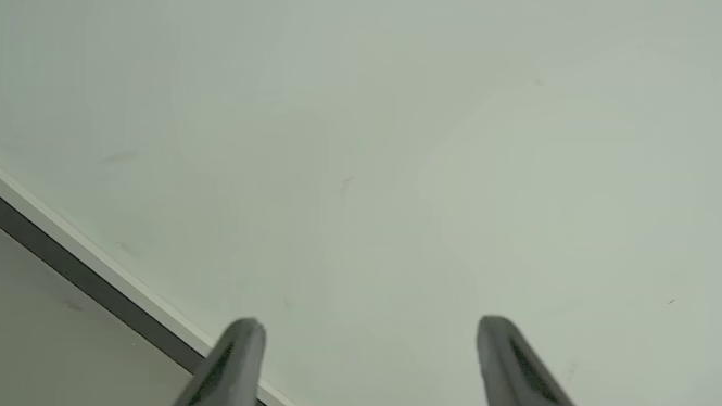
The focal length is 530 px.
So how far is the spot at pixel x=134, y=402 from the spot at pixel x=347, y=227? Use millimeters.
It comes to 364 millimeters.
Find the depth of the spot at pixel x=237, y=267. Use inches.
27.4 inches from the camera.
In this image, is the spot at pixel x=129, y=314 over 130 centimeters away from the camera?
no
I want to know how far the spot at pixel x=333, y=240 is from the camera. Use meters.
Its depth is about 0.678 meters.
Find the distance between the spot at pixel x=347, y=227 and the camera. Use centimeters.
Roughly 67.2 centimeters from the viewpoint.
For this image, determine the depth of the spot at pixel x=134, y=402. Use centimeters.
About 66.0 centimeters from the camera.
